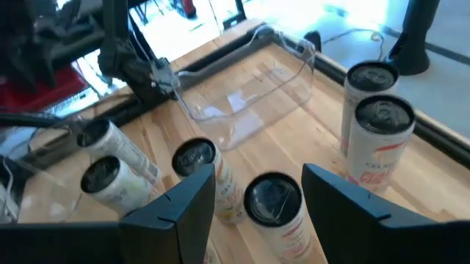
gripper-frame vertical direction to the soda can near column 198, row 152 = down
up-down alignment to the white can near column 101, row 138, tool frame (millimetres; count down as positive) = 75
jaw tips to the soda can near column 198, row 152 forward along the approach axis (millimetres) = 156
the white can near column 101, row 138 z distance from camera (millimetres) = 343
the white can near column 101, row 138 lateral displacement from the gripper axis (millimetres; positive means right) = -210
